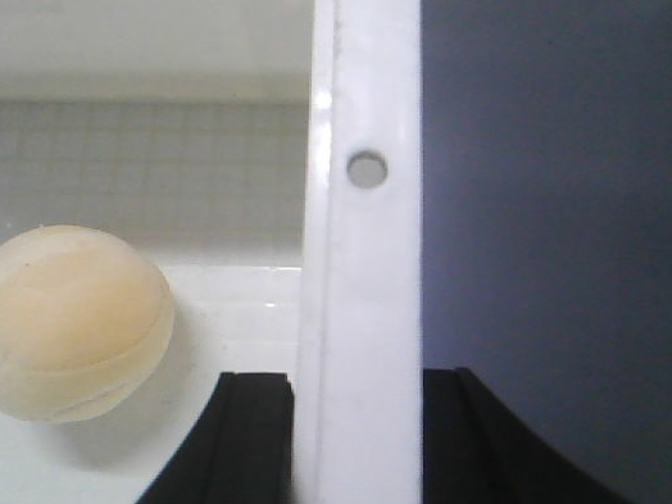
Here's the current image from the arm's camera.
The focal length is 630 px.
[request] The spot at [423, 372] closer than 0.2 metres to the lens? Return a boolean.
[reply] True
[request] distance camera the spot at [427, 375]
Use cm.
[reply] 10.3 centimetres.
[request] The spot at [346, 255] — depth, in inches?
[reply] 3.5 inches.
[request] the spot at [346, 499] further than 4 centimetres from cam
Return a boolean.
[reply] True
